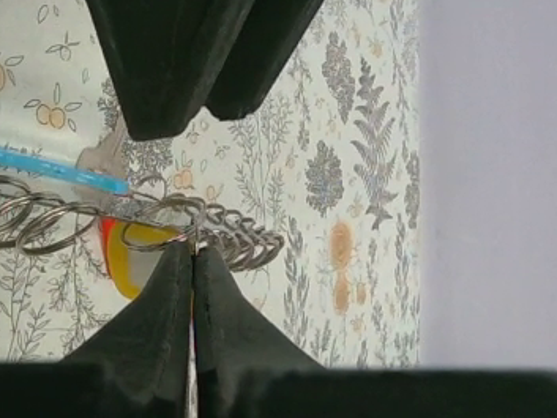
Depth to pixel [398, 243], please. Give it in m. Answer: 0.620m
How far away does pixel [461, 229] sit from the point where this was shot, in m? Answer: 0.679m
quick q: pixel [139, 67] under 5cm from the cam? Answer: Nope
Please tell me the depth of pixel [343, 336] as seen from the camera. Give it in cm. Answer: 51.9cm
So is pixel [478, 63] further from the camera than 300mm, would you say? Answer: Yep
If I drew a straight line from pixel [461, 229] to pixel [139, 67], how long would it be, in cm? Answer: 61.1cm
